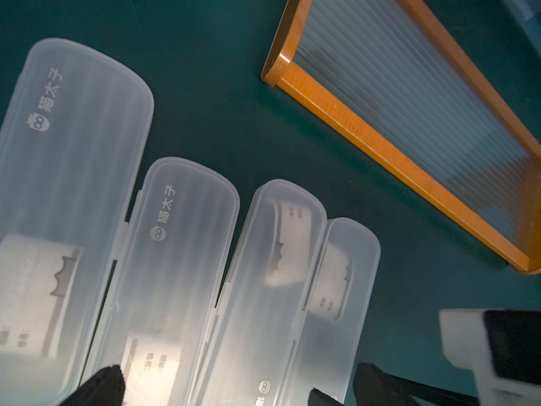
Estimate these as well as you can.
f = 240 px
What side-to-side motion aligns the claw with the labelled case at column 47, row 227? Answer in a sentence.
The left/right gap between the gripper fingers and the labelled case at column 47, row 227 measures 0.119 m to the left.
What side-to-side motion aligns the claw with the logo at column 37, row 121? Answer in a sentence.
The left/right gap between the gripper fingers and the logo at column 37, row 121 measures 0.122 m to the left.
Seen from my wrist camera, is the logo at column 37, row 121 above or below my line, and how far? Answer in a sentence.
The gripper's vertical error to the logo at column 37, row 121, expressed in its own frame, is 0.076 m up.
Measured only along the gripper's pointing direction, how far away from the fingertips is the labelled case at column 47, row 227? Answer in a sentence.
For the fingertips to be even with the labelled case at column 47, row 227, the arm must advance 0.070 m.
